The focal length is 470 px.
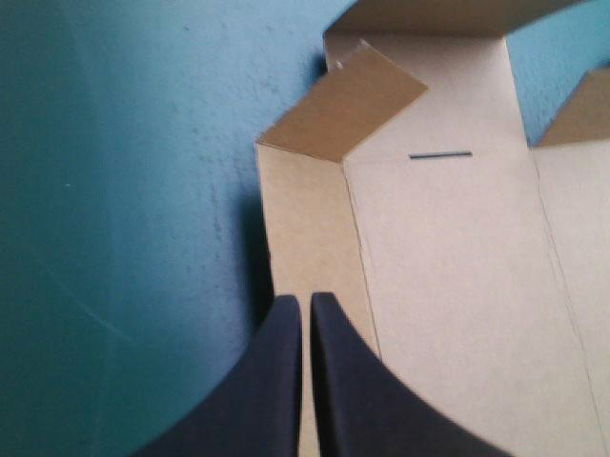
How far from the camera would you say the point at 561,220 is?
42.1 centimetres

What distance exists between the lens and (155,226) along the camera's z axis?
329 millimetres

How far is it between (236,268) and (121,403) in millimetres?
110

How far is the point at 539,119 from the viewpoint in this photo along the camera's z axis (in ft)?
1.461

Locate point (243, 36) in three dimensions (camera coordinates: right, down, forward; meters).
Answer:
(-0.047, -0.137, 0.385)

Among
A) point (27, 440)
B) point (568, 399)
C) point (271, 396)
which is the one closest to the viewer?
point (271, 396)

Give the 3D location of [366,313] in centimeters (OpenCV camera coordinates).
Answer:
(4.9, 8.1, 35.2)

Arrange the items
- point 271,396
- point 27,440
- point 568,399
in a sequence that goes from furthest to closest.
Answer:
point 568,399 → point 27,440 → point 271,396

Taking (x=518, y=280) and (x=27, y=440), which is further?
(x=518, y=280)

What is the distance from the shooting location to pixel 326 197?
1.153 ft

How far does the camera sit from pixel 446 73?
430mm

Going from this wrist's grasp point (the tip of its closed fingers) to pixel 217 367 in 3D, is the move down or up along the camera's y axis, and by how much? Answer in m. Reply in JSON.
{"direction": "down", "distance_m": 0.077}

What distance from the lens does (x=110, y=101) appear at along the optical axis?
34.2 centimetres

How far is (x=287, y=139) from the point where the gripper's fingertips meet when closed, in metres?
0.209

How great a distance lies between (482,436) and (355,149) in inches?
9.34

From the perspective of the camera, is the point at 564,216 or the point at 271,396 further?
the point at 564,216

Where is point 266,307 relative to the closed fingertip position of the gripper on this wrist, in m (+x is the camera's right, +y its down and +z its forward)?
(-0.026, 0.041, 0.216)

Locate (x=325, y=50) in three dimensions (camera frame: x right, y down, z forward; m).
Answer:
(0.020, -0.129, 0.394)

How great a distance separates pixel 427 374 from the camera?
0.354m

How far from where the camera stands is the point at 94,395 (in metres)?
0.294

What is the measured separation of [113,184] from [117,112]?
5.4 cm

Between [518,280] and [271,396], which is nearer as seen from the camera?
[271,396]

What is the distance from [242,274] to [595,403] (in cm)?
30.4

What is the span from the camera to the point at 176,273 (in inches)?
12.80

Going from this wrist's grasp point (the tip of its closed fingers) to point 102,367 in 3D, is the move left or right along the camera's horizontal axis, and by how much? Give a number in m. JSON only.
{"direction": "left", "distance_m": 0.127}

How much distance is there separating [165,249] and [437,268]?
0.210 metres

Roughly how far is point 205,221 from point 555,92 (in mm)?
357
